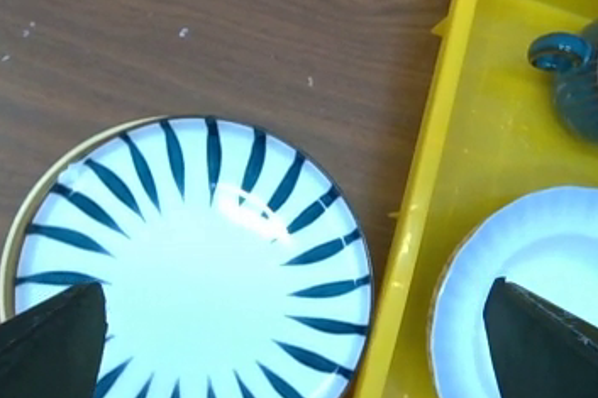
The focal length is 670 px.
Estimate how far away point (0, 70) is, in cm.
40.2
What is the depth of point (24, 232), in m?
0.372
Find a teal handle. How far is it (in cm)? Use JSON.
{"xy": [559, 51], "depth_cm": 40.3}
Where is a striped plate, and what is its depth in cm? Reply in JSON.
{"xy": [224, 246], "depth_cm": 39.1}
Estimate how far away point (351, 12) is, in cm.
43.8
